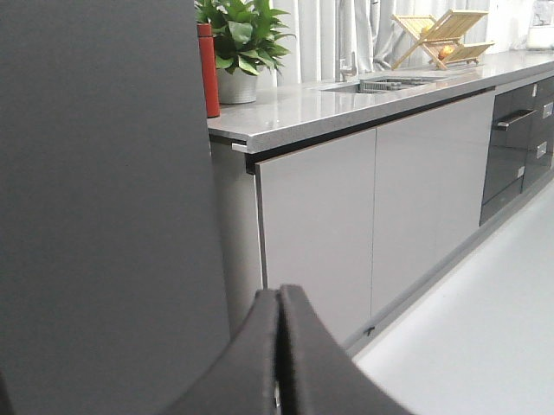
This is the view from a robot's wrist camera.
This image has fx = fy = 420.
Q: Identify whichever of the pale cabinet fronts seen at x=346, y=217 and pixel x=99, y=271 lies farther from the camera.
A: pale cabinet fronts seen at x=346, y=217
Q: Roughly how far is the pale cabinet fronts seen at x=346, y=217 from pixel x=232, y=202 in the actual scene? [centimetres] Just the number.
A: 39.4
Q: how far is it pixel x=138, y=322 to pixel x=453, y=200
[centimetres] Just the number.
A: 146.6
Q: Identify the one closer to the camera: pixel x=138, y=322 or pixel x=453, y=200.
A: pixel x=138, y=322
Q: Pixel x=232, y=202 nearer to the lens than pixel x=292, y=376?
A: no
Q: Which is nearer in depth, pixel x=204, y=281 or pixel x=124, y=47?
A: pixel x=124, y=47
